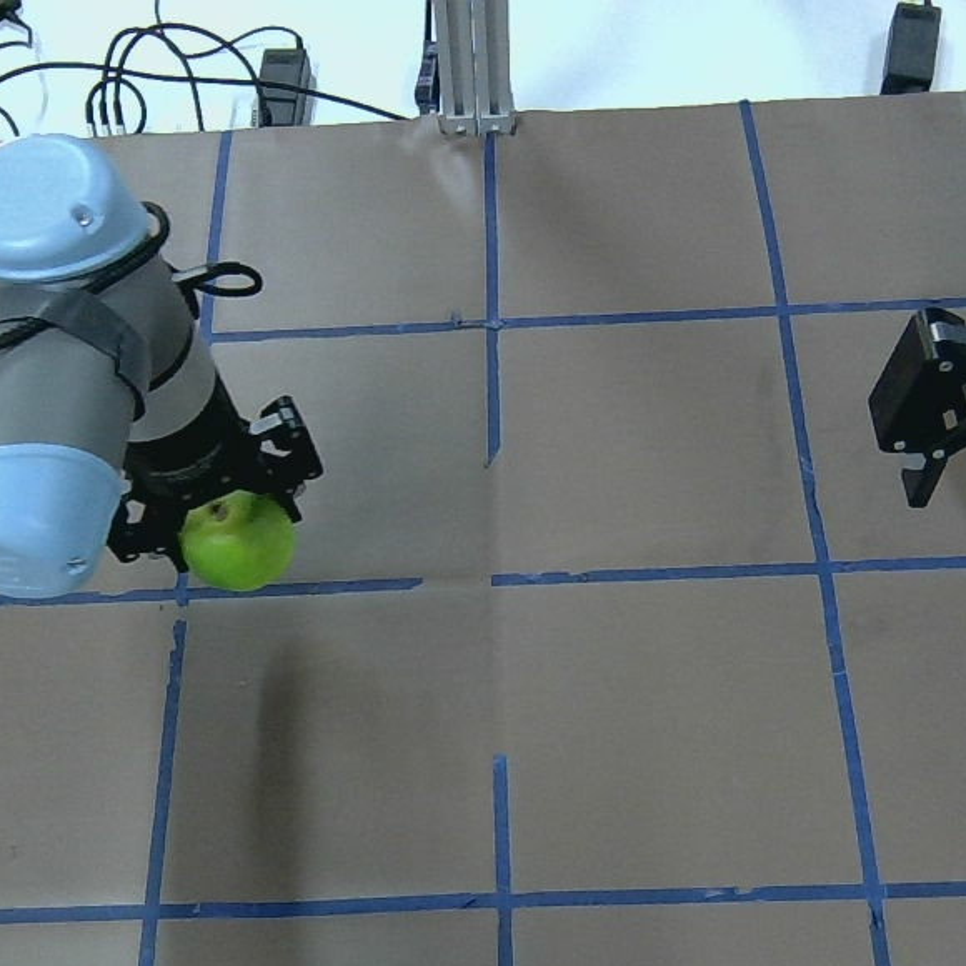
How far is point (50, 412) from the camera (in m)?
0.489
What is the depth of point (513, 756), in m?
0.827
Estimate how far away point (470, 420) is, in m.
0.940
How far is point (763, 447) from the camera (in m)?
0.915
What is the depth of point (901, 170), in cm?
103.1
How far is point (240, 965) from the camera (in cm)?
77.5
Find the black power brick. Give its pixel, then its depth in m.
(278, 107), 1.163 m
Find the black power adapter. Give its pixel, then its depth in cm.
(911, 54), 115.4 cm
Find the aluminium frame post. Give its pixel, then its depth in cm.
(475, 90), 102.6 cm
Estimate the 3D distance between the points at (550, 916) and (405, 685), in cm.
19.6
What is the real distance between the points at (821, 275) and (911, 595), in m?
0.300
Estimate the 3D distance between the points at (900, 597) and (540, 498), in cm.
27.9
